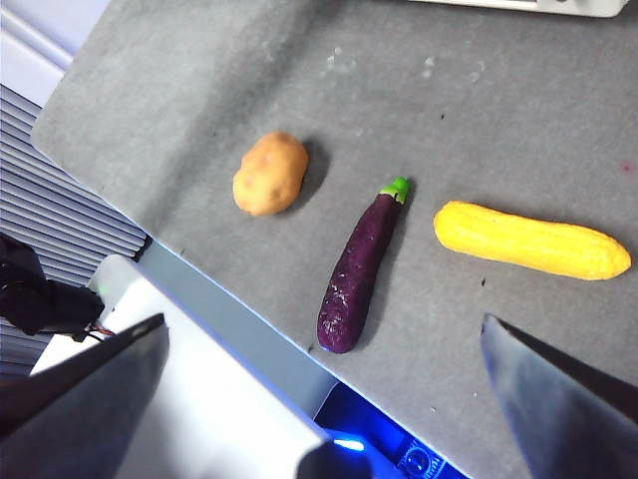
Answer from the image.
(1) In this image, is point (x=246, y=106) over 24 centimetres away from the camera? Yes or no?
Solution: yes
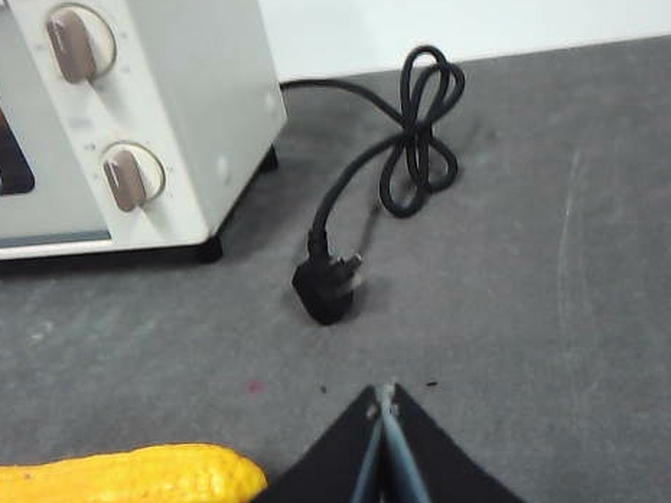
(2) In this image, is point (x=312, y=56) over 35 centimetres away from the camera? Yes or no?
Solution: yes
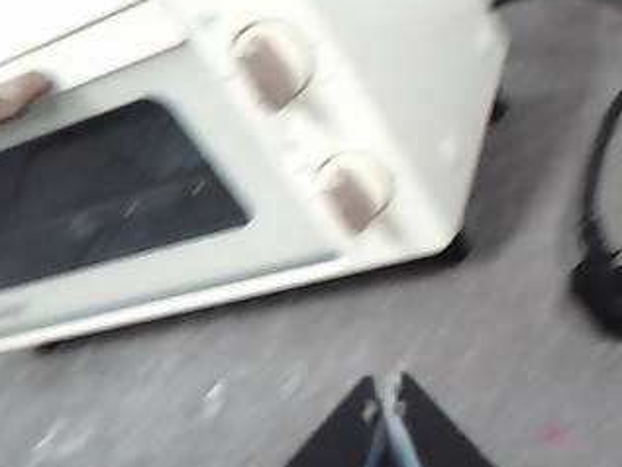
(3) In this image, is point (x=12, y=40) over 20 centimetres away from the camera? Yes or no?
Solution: yes
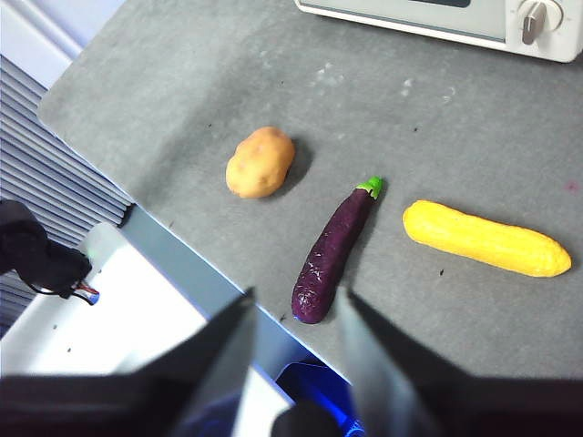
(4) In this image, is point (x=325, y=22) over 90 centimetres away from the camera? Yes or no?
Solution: no
